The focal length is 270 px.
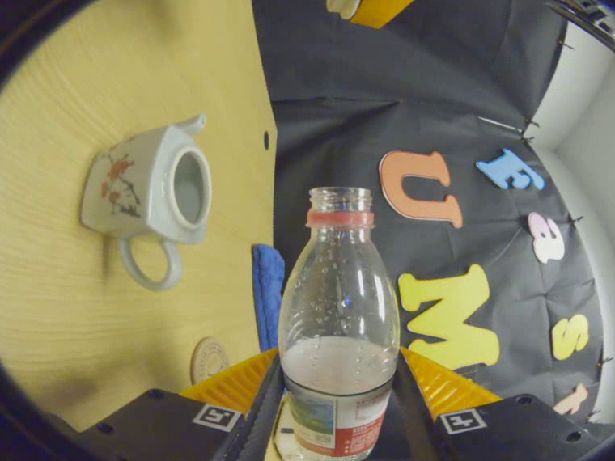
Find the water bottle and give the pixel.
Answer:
(340, 328)

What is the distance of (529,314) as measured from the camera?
1.939 feet

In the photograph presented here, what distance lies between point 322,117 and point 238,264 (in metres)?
0.788

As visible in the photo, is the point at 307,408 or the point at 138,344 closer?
the point at 307,408

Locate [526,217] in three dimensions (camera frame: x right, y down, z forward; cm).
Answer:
(88.0, -6.8, 77.8)

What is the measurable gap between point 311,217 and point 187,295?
203mm

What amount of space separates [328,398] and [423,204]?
815mm

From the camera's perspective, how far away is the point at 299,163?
33.15 inches

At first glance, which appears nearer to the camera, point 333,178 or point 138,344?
point 138,344

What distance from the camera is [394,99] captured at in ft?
3.184

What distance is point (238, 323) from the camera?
365 mm

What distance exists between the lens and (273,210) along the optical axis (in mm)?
764

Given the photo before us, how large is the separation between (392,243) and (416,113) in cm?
78.1

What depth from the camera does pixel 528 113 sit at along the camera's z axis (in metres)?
0.989

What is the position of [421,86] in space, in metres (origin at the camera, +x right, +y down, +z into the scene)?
(0.464, -0.726, 0.886)

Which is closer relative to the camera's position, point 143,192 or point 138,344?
point 143,192

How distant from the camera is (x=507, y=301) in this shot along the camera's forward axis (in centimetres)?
62.3

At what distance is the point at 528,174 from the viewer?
912 millimetres
